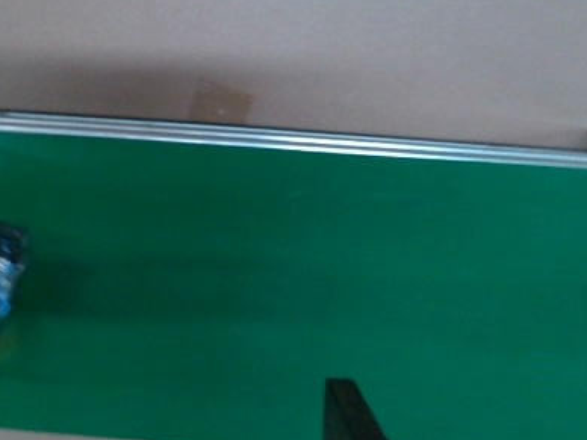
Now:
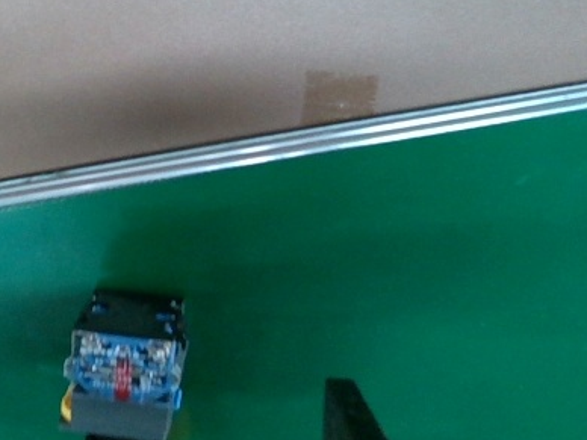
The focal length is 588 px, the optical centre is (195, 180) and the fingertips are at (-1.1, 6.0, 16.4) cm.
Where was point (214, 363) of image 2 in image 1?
[42, 288]
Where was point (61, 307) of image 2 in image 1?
out of view
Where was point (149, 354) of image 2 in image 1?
out of view
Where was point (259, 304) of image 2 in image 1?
[91, 248]
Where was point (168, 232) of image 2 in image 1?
[32, 176]
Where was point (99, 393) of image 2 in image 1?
out of view
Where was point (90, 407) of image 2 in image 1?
out of view
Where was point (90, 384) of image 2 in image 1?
out of view
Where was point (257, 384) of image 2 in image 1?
[75, 312]
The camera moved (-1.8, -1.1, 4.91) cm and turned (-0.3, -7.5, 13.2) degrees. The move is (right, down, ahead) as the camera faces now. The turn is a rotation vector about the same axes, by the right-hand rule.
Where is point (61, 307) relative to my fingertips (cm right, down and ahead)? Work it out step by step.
In image 1: out of view, so can't triangulate
Depth ≈ 20.8 cm
Right of the camera = (x - centre x) * depth / focal length = (61 - 195) * 20.8 / 588 = -4.7 cm
Down from the camera = (y - centre y) * depth / focal length = (307 - 180) * 20.8 / 588 = 4.5 cm
From the fingertips = (right, down, depth) - fingertips = (-4.7, 4.5, 20.8) - (-1.1, 6.0, 16.4) = (-3.6, -1.5, 4.4) cm
Between the fingers? no
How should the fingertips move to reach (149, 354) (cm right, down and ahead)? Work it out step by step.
In image 1: out of view, so can't triangulate
Depth ≈ 18.1 cm
Right of the camera = (x - centre x) * depth / focal length = (149 - 195) * 18.1 / 588 = -1.4 cm
Down from the camera = (y - centre y) * depth / focal length = (354 - 180) * 18.1 / 588 = 5.4 cm
From the fingertips = (right, down, depth) - fingertips = (-1.4, 5.4, 18.1) - (-1.1, 6.0, 16.4) = (-0.3, -0.6, 1.7) cm
Between the fingers? no
